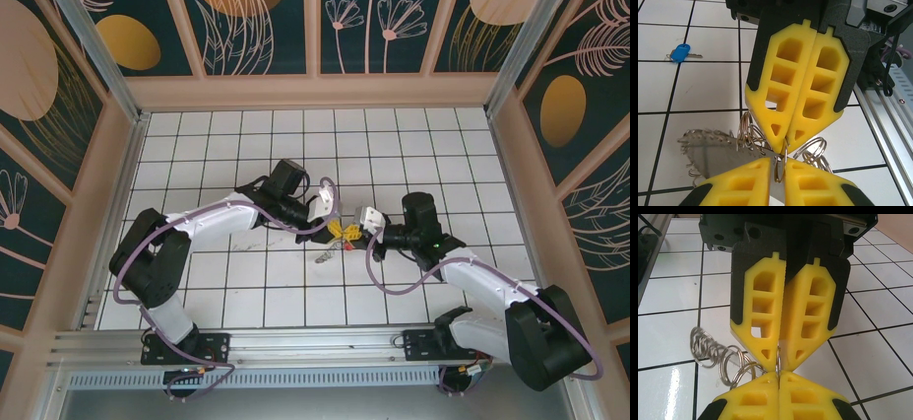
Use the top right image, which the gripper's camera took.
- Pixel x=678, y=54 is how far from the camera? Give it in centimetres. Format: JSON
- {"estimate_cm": 28.7}
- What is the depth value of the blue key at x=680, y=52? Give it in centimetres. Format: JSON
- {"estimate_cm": 29.1}
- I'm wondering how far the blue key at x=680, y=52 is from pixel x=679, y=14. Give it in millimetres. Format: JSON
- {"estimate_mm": 126}
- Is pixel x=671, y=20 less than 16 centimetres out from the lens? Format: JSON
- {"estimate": false}
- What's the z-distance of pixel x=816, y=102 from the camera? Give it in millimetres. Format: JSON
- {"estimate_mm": 87}
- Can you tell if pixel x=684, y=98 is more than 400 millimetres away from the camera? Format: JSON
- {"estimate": false}
